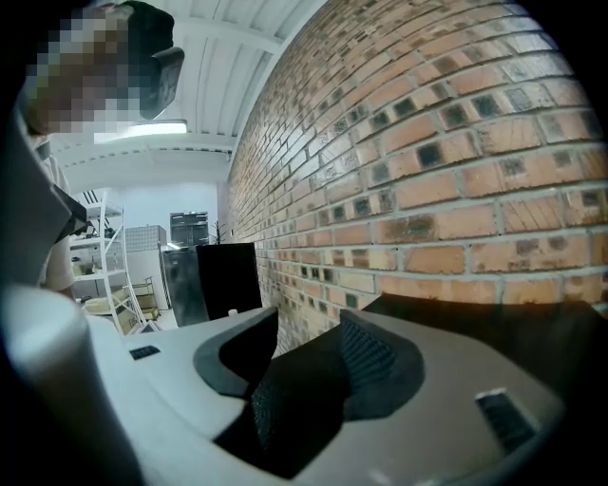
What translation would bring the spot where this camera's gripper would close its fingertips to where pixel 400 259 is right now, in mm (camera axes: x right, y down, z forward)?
(200, -11, 151)

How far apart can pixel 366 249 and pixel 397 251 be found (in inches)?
2.96

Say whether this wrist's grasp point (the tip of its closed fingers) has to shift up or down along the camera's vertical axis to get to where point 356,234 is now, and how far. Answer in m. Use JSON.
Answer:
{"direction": "up", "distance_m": 0.063}

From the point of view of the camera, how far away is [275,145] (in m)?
0.67

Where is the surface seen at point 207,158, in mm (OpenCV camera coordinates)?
(-1713, -1425, 2022)

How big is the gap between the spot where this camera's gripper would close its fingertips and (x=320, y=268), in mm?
368

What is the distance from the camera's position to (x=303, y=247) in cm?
53.7

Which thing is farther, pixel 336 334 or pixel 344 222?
pixel 344 222

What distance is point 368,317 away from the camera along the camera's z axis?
0.08 metres

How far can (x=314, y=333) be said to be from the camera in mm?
527

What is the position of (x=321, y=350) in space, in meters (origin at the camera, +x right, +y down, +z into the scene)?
(0.019, 0.129, 0.140)

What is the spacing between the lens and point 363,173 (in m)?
0.30

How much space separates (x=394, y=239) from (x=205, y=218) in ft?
13.13

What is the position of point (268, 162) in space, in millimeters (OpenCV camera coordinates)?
(-213, -442, 755)

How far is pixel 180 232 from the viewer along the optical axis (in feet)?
9.41

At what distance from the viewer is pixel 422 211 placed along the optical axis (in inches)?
8.46

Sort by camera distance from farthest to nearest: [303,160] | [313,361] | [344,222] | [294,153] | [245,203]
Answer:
[245,203] > [294,153] > [303,160] > [344,222] > [313,361]

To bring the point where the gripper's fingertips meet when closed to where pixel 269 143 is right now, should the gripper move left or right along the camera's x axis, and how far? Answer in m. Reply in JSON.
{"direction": "left", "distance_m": 0.204}

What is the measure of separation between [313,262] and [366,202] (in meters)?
0.28

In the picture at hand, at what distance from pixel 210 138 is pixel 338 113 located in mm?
2410

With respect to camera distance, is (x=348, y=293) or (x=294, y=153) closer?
(x=348, y=293)

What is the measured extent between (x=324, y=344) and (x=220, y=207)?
3618mm

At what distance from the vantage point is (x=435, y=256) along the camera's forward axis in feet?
0.66

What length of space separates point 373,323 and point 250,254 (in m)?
0.83

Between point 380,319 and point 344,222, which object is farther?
point 344,222

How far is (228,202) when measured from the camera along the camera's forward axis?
2387 mm

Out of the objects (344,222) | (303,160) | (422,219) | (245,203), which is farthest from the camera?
(245,203)
